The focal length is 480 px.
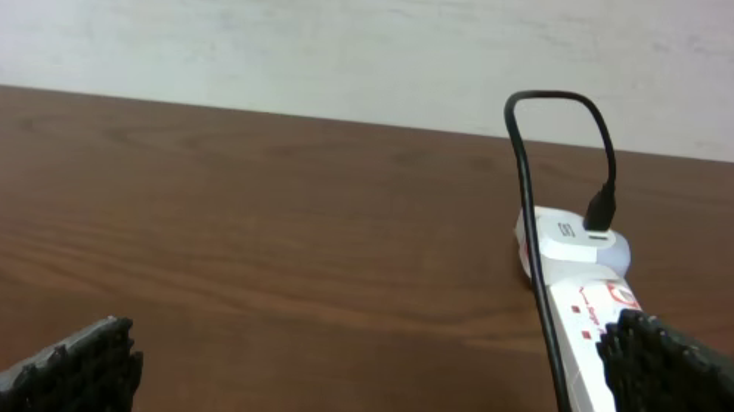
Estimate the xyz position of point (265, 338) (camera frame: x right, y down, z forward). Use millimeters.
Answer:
(-65, 84, 305)

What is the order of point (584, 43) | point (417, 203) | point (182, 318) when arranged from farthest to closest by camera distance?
1. point (584, 43)
2. point (417, 203)
3. point (182, 318)

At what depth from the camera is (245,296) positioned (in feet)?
1.101

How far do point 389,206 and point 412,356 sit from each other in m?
0.172

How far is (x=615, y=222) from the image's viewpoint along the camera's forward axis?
451 mm

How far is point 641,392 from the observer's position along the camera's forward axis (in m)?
0.083

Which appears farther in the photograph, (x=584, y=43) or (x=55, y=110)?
(x=55, y=110)

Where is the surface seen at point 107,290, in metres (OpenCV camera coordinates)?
(-0.181, 0.058, 0.331)

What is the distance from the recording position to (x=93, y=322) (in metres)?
0.306

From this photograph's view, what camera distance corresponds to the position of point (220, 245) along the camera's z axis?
1.247 ft

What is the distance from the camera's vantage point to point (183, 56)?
0.590 meters

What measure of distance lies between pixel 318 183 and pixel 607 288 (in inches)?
10.49

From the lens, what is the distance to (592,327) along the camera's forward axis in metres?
0.305

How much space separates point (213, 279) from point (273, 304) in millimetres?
52

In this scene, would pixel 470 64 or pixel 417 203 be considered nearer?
pixel 417 203

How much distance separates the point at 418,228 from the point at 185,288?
0.195 meters

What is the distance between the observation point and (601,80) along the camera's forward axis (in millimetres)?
561
